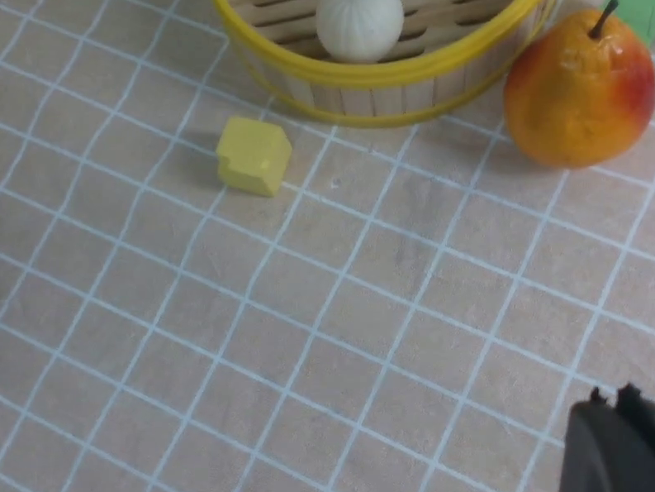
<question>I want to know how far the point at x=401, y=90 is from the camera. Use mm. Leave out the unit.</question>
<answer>446</answer>
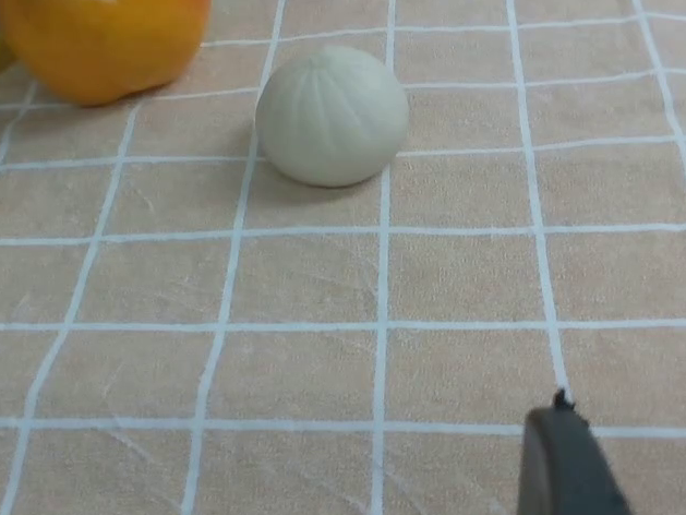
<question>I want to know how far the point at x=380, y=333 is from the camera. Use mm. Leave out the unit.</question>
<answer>284</answer>
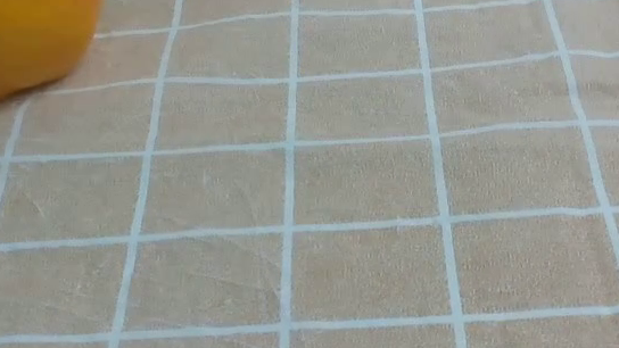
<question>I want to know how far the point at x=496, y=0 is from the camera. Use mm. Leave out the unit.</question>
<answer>400</answer>
